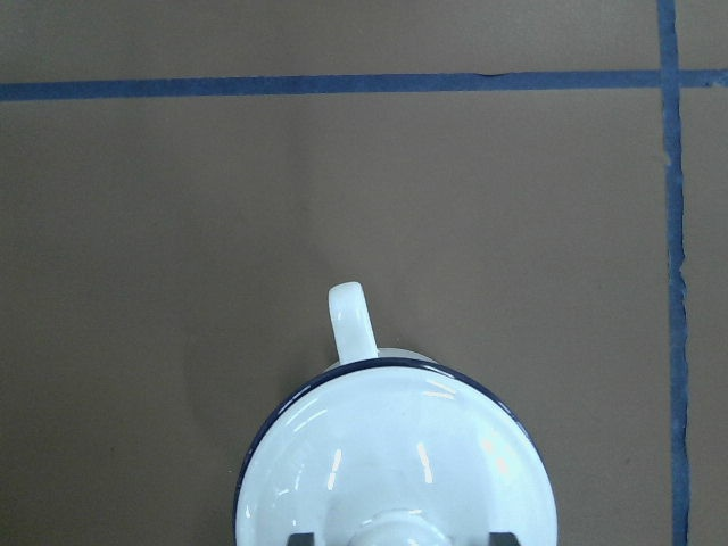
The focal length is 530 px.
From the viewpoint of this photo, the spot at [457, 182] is 281 mm away.
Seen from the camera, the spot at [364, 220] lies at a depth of 282 mm.
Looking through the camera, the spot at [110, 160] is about 286 mm away.
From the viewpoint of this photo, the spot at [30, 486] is 284 mm away.
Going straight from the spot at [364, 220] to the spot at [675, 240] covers 164 mm.
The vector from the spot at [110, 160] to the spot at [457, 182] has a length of 188 mm.
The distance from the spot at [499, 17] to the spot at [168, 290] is 230 mm.
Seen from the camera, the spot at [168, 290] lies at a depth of 284 mm.
